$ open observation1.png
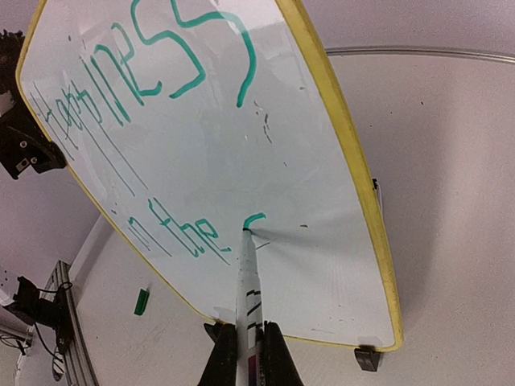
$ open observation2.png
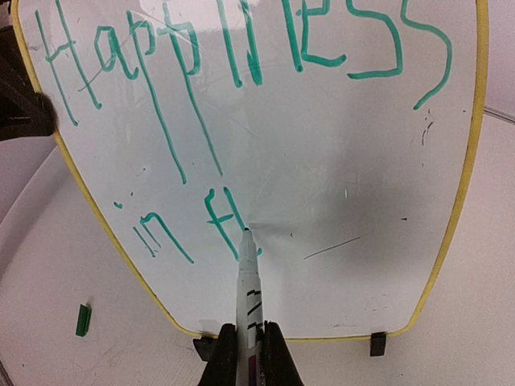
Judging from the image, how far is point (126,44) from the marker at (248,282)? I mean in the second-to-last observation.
about 0.108 meters
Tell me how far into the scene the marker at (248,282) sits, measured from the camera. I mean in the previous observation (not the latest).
about 0.107 meters
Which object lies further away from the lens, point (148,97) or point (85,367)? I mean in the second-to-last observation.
point (85,367)
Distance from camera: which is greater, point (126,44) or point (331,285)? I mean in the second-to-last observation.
point (331,285)
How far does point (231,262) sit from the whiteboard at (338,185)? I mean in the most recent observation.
about 0.080 meters
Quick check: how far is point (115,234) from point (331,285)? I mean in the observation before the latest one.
about 0.550 meters
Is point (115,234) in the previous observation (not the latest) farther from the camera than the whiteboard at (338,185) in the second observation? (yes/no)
yes
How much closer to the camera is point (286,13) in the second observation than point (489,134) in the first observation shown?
0.128 meters
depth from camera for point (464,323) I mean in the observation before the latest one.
about 0.154 meters
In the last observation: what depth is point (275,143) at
about 0.114 meters
